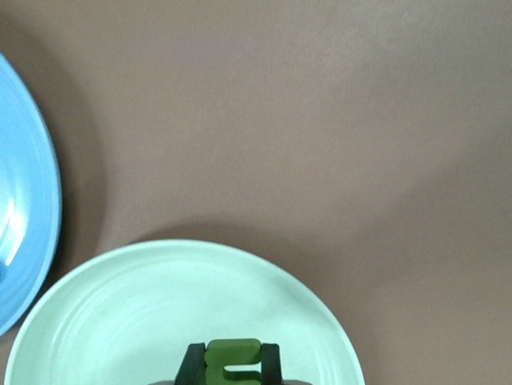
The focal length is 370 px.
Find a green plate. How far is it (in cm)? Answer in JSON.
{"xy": [110, 331], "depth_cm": 21.7}
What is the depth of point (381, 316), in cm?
21.6
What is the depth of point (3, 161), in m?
0.203
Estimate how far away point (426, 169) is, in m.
0.202
